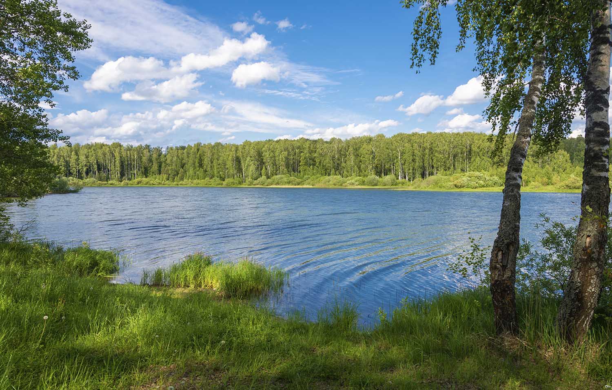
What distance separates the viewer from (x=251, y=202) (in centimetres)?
5041

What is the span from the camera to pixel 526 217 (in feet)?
98.4

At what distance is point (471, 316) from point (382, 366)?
8.71 ft

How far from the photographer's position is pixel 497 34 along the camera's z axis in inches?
262

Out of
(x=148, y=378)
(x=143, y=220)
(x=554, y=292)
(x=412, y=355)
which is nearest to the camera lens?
(x=148, y=378)

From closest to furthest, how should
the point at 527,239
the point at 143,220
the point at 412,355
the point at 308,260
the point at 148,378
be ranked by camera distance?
the point at 148,378, the point at 412,355, the point at 308,260, the point at 527,239, the point at 143,220

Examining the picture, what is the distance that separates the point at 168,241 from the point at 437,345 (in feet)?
58.9

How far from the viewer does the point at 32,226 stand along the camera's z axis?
78.9ft

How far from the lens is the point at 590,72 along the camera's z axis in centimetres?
455

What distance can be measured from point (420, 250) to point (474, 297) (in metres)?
10.4

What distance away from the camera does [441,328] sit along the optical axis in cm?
575

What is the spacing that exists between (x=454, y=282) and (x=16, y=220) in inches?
1384

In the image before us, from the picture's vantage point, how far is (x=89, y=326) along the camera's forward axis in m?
5.00

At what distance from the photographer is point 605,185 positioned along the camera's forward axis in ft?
14.2

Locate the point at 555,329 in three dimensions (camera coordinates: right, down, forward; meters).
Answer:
(3.68, 1.97, 4.60)

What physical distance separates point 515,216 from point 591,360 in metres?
2.06

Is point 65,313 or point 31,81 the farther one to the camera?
point 31,81

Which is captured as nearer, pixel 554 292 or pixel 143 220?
pixel 554 292

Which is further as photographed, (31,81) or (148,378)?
(31,81)

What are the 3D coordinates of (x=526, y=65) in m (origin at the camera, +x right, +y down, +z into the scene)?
(4.11, -2.42, 5.83)

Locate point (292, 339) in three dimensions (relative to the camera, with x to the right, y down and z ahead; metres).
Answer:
(-0.24, 2.51, 5.45)

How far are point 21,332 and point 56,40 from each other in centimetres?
1178

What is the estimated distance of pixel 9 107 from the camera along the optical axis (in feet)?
35.2
